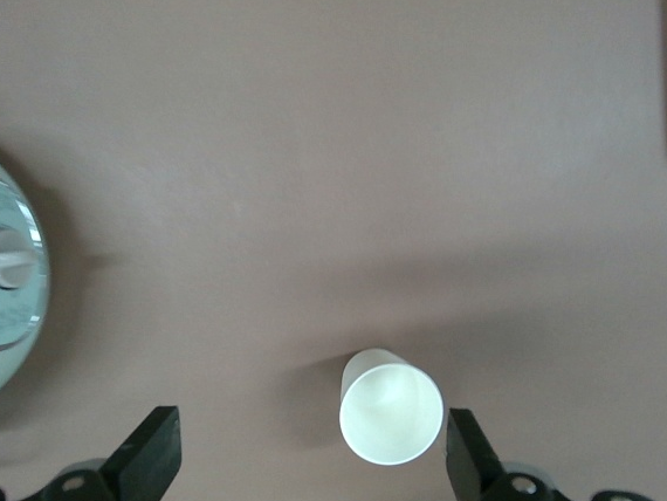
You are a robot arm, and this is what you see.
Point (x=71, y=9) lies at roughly 14.7 inches from the camera.
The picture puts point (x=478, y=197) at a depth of 16.1 inches.
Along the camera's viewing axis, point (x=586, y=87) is 16.3 inches out.
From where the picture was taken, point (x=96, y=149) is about 14.9 inches away.
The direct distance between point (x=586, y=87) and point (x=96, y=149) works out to 17.2 inches.
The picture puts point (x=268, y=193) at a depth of 15.5 inches.
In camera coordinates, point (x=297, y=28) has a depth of 15.3 inches.
